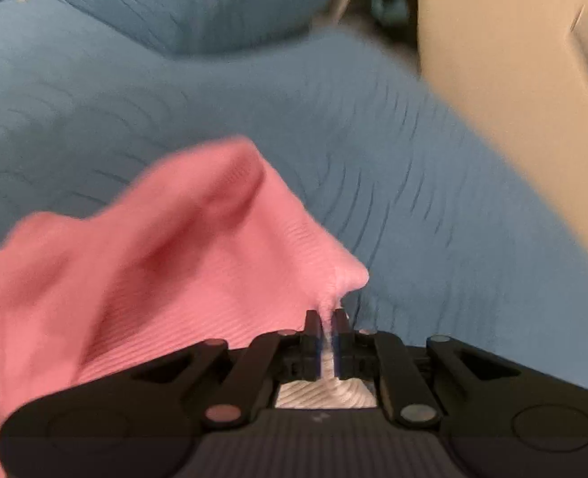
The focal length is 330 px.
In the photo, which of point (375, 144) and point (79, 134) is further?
point (375, 144)

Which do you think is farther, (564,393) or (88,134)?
(88,134)

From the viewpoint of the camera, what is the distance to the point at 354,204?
313 mm

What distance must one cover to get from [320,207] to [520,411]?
0.25 metres

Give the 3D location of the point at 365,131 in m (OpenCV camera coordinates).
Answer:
(0.085, -0.132, 0.383)

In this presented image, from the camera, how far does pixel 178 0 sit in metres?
0.27

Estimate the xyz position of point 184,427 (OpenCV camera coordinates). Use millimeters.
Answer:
(-22, 36, 55)

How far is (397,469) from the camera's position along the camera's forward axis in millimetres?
44

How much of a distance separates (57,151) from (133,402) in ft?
0.85

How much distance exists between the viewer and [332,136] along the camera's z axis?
1.164 feet

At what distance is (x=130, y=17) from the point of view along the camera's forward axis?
0.924 feet

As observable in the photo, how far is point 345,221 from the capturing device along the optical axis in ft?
0.98

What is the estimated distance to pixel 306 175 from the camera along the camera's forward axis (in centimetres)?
30.8

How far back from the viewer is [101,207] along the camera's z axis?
215 mm

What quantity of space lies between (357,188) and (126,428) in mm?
303

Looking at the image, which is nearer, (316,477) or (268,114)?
(316,477)

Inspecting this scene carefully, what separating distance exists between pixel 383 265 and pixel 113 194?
0.770 ft

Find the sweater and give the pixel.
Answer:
[160,274]
